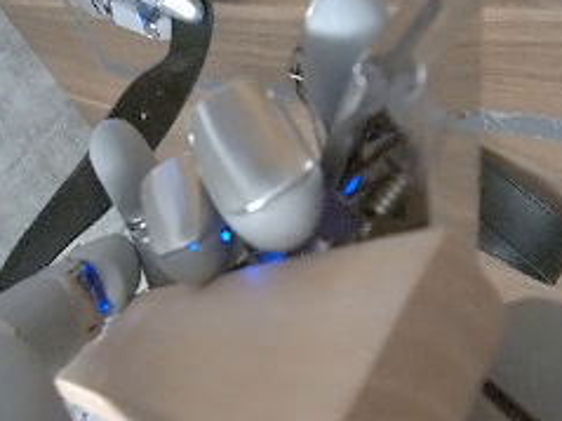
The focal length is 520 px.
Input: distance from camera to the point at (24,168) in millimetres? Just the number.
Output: 887
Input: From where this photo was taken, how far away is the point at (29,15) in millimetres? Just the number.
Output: 755
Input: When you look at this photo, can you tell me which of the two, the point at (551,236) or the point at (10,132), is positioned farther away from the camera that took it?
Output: point at (10,132)
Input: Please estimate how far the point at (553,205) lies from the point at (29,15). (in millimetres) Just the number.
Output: 713
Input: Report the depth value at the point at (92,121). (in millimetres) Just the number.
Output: 957
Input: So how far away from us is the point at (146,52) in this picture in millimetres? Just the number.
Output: 641
